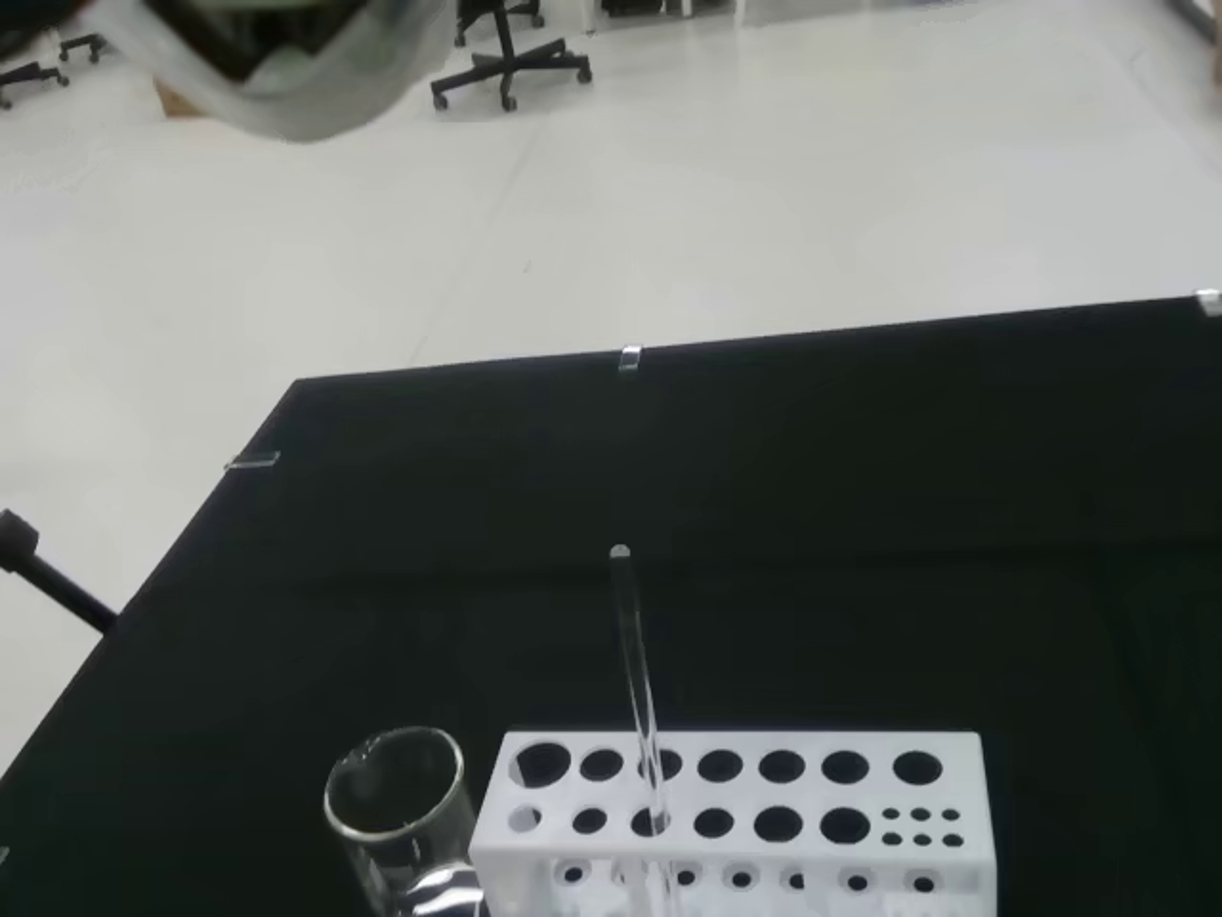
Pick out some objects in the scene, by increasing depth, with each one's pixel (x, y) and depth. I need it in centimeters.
glass stirring rod: [629, 608], 44.2 cm
glass beaker: [400, 805], 59.0 cm
black office chair: [18, 539], 85.8 cm
black office chair: [554, 54], 428.9 cm

